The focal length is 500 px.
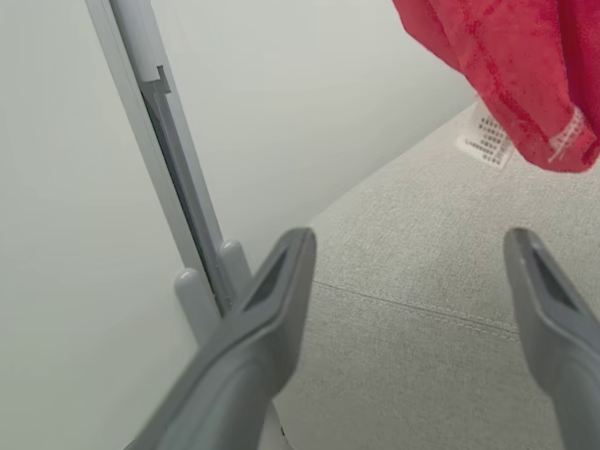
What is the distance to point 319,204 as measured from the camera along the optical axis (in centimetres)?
92.2

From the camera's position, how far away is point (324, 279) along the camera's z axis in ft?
1.479

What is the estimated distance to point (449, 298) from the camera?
36.6 cm

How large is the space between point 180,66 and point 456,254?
1.506ft

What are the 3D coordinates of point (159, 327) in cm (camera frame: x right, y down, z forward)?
(-17.8, 13.5, 71.4)

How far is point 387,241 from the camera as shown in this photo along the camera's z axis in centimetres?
44.4

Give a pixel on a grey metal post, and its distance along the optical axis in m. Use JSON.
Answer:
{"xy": [128, 72], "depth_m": 0.633}

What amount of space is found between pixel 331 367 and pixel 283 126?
484mm

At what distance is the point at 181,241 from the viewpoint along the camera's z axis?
0.723m

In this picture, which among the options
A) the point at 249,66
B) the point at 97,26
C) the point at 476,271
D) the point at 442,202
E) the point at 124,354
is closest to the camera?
the point at 476,271

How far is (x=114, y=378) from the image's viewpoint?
26.53 inches

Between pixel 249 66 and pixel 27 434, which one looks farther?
pixel 249 66

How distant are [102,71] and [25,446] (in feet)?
1.357

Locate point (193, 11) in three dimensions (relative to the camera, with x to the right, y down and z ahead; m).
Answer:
(-0.134, -0.277, 0.675)

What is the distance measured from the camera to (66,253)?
61.1cm

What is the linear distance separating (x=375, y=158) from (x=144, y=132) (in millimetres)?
506

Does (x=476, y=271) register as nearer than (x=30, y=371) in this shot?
Yes

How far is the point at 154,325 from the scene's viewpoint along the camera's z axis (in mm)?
706
